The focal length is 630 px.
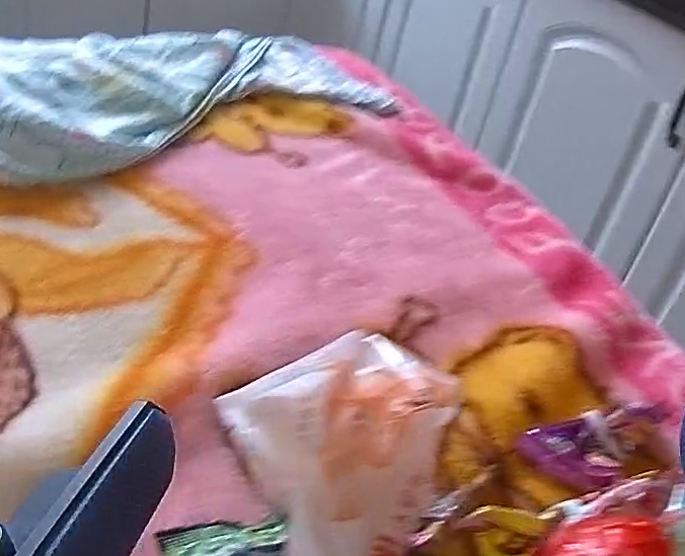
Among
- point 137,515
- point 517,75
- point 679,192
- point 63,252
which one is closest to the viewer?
point 137,515

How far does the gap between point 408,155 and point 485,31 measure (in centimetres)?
72.1

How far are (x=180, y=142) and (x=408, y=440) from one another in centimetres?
33.2

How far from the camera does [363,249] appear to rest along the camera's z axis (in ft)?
1.257

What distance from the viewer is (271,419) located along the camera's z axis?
18.4 cm

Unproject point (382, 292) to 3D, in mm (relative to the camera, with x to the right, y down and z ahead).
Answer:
(23, 8, 353)

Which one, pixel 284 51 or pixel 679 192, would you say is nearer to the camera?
pixel 284 51

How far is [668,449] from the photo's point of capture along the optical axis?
294 mm

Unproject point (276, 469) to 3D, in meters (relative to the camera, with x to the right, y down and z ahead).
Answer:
(-0.021, 0.057, 0.181)

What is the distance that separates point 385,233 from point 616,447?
0.200 meters

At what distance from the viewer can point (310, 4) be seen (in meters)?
1.556

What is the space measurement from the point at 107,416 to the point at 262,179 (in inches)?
8.88

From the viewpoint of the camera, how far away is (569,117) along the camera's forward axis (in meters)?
0.961

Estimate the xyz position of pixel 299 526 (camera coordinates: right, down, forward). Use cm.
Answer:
(-1.4, 7.2, 17.1)

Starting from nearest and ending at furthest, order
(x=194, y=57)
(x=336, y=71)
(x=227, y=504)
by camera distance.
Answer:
(x=227, y=504) → (x=194, y=57) → (x=336, y=71)

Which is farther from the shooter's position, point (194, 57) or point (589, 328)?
point (194, 57)

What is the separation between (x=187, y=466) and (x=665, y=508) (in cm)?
18.9

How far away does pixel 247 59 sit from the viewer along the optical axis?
58.7 cm

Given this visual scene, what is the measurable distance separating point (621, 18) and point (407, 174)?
0.605 m

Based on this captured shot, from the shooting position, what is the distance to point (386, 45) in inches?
52.66

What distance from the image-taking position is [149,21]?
1465 mm

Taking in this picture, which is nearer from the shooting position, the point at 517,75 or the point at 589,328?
the point at 589,328

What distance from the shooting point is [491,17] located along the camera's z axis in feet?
3.471
